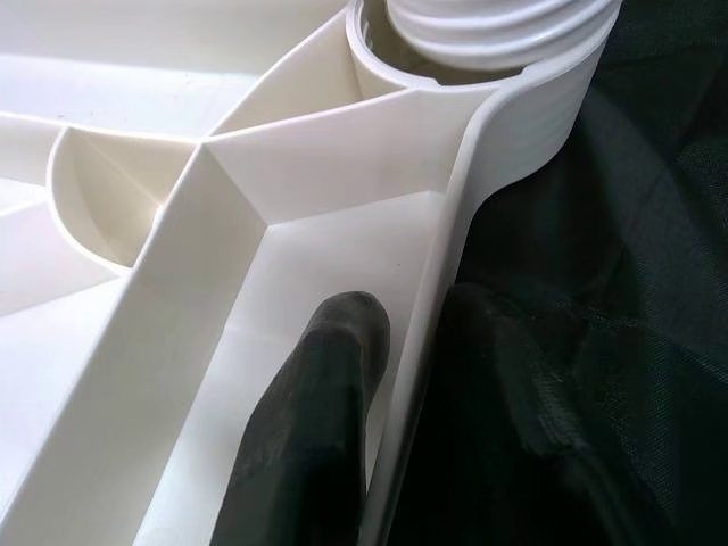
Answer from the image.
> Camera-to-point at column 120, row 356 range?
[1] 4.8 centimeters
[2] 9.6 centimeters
2
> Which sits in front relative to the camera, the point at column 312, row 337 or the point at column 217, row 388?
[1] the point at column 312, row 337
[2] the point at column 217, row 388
1
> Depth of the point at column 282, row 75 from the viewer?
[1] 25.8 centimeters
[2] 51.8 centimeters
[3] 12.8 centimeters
3
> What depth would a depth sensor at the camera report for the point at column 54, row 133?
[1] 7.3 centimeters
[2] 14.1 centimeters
2
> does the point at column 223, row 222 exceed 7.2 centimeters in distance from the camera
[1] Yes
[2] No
1
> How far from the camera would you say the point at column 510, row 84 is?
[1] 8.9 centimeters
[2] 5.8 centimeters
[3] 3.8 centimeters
1
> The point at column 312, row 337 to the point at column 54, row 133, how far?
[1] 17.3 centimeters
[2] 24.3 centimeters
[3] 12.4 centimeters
3
